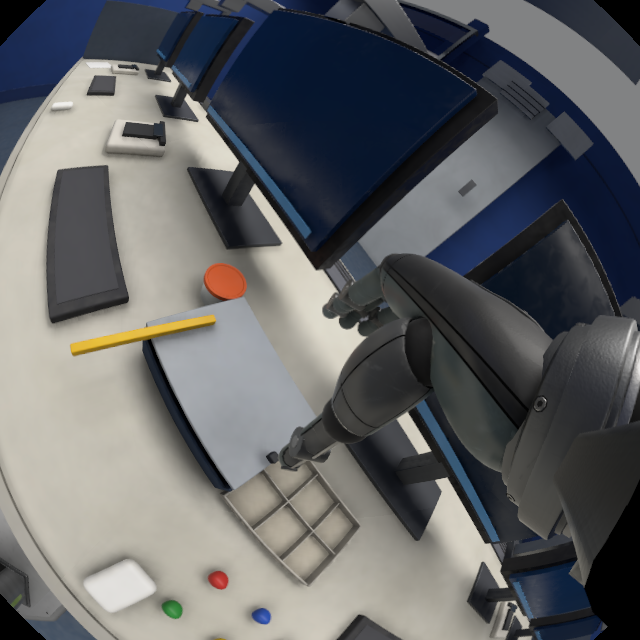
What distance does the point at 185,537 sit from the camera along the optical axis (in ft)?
0.730

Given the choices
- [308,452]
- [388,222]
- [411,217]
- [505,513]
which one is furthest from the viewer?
[388,222]

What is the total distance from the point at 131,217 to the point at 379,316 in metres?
0.559

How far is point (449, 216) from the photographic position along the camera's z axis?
7.425ft

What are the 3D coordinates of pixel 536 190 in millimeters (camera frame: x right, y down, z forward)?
(2322, -1389, 1759)

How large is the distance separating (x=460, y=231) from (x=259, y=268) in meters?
2.704

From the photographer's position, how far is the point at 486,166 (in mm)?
1846

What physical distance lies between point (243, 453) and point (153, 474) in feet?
0.483

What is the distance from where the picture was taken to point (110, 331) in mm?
307

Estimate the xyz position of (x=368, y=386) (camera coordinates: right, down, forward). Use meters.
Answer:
(0.018, 0.025, 0.092)

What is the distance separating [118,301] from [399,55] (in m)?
0.627

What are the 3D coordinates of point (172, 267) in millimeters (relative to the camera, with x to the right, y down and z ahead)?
(-294, -105, 440)

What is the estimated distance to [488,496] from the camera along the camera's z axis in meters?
0.338

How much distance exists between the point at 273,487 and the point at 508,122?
3.251 metres

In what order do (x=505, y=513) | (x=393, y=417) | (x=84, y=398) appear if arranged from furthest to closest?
(x=505, y=513), (x=84, y=398), (x=393, y=417)

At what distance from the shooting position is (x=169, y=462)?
0.902ft

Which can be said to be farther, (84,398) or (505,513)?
(505,513)

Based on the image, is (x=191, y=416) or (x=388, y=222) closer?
(x=191, y=416)

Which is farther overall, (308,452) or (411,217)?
(411,217)

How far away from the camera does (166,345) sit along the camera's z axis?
27.7cm

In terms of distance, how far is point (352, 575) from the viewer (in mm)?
305

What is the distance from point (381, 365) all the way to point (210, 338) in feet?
0.953

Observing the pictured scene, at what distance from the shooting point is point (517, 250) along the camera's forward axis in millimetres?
269
